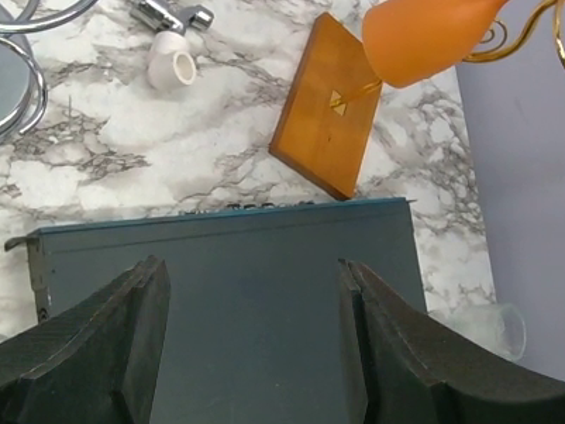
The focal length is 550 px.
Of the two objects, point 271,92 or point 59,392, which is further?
point 271,92

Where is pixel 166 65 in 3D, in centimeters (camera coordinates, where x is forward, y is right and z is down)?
(50.9, -10.7, -13.6)

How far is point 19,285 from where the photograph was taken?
0.45 meters

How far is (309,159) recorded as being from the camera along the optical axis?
25.16 inches

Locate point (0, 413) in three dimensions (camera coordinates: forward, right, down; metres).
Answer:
(0.063, -0.032, 0.023)

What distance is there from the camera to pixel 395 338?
0.299 ft

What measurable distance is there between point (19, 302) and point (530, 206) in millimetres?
715

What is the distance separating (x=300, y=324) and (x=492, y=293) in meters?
0.42

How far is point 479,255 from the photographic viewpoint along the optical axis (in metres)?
0.85

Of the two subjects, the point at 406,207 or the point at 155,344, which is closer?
the point at 155,344

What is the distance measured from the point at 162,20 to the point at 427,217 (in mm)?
452

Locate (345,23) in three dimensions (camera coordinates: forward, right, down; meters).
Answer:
(0.749, 0.086, -0.257)

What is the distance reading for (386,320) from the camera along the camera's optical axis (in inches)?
3.91

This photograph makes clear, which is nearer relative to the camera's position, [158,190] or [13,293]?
[13,293]

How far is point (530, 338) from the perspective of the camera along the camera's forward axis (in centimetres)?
85.1

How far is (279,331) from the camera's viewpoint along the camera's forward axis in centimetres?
54.5

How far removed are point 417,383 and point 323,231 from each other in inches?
20.83

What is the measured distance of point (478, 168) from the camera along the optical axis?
89.6cm

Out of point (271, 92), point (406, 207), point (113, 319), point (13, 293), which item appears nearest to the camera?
point (113, 319)

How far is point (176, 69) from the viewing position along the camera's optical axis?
0.51 m

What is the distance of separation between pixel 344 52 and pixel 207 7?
0.19 metres

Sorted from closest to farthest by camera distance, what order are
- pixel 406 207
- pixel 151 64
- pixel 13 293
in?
pixel 13 293, pixel 151 64, pixel 406 207

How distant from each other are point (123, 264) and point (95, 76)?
18.6cm
